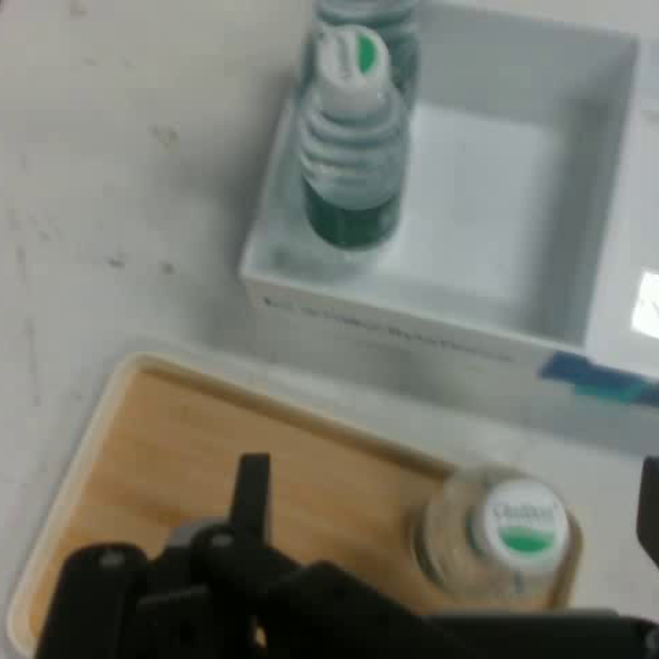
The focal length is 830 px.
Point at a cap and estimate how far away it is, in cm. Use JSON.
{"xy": [353, 54], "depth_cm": 36.4}
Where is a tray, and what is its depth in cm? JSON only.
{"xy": [169, 431], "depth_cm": 52.2}
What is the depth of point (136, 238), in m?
0.56
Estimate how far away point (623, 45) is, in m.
0.49
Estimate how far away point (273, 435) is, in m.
0.52
